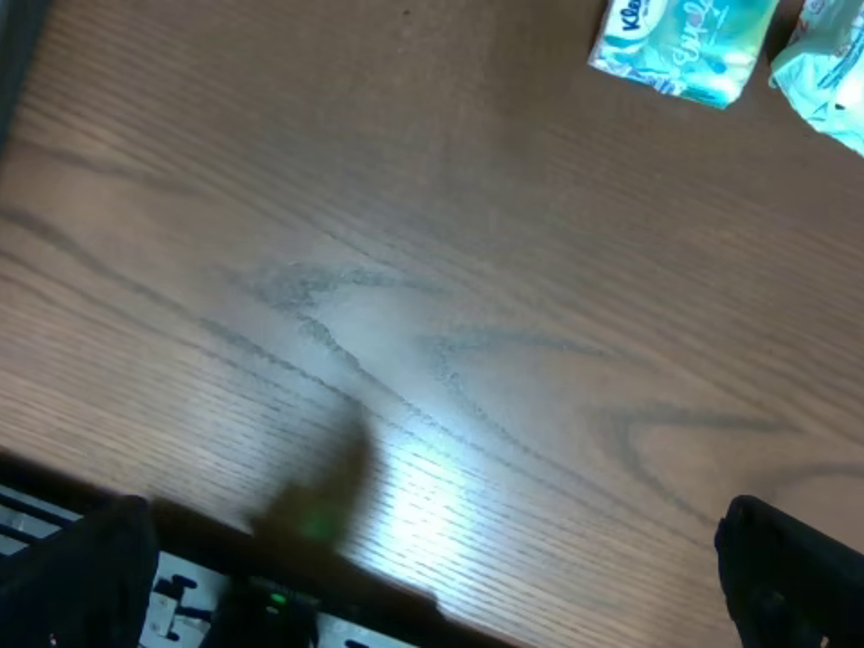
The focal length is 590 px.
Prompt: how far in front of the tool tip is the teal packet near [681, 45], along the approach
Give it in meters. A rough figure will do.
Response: around 0.23 m

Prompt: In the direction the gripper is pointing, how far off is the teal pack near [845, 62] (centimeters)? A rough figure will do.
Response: around 21 cm

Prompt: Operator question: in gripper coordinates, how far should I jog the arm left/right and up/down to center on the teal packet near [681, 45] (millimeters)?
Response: right by 116 mm and up by 70 mm

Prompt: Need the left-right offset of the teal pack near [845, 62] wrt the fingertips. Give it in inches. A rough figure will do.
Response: right by 7 in

